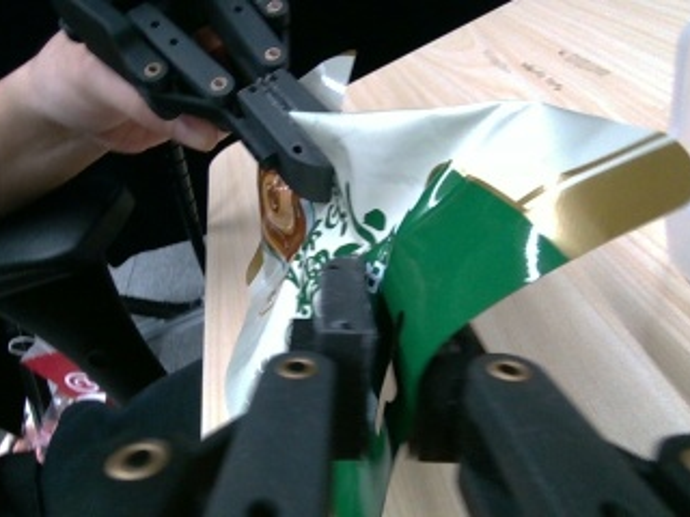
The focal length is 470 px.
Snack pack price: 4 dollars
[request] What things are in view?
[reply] A green, white and gold wrapper, black gripper parts, a person's hand, a light wooden table and a red and white item on the lower left.
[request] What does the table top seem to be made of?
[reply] It seems to be made of light wood or a wood-look material.
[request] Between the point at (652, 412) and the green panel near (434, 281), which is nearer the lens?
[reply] The green panel near (434, 281)
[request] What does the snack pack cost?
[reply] 4 dollars
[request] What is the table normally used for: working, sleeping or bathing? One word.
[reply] Working
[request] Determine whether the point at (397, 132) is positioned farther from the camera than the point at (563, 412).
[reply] Yes
